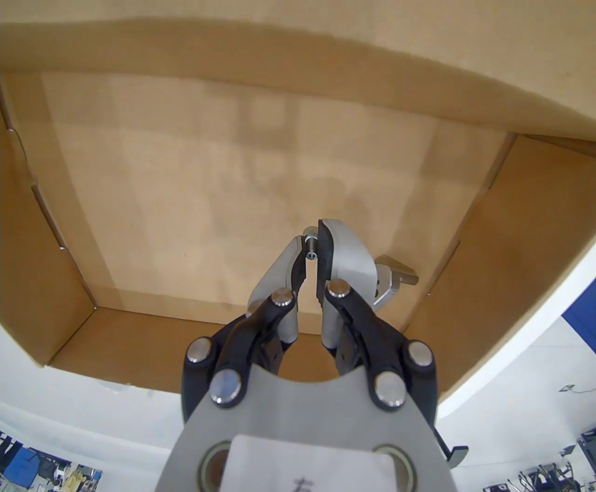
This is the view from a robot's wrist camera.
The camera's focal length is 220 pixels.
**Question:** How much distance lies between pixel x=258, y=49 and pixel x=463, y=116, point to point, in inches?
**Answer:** Approx. 4.0 inches.

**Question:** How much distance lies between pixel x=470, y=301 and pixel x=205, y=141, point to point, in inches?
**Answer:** Approx. 7.6 inches.

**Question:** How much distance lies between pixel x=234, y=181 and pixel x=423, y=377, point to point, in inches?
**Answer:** Approx. 5.1 inches.

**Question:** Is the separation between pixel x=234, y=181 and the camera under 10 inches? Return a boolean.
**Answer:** True

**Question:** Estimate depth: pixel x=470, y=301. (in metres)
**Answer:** Approx. 0.142 metres.

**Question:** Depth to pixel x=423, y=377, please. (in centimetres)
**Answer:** Approx. 6.3 centimetres.

